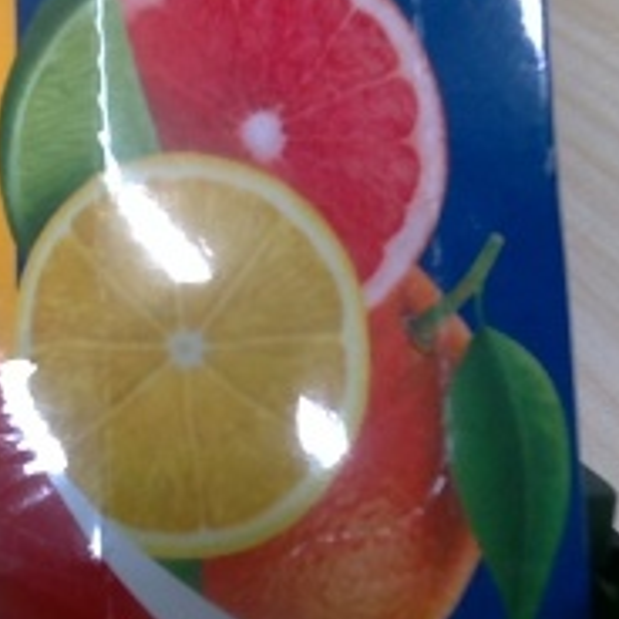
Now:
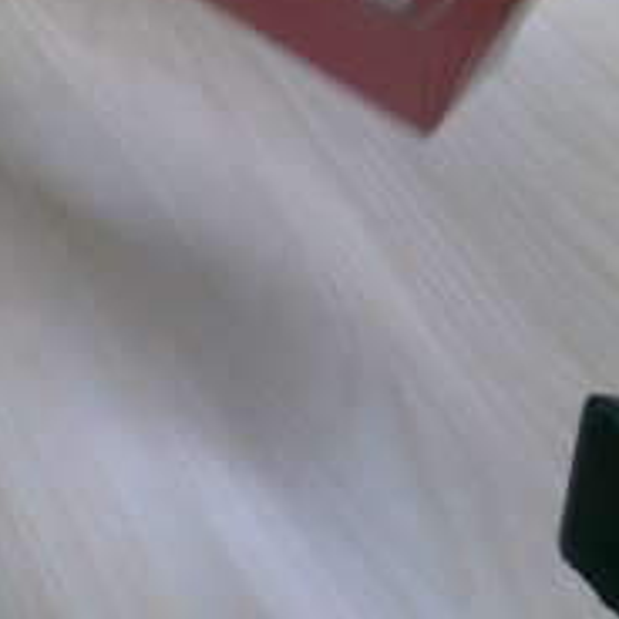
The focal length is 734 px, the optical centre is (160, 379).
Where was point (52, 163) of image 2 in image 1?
out of view
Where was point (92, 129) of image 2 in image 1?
out of view
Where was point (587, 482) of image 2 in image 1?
on the gripper
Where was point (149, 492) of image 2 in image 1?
out of view
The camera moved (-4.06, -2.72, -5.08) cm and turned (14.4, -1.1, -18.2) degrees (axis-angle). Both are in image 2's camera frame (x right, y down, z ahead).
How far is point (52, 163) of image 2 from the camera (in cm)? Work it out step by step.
Match in image 1: out of view, so can't triangulate
Depth ≈ 26.5 cm
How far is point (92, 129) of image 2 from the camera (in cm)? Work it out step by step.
Match in image 1: out of view, so can't triangulate
Depth ≈ 27.0 cm
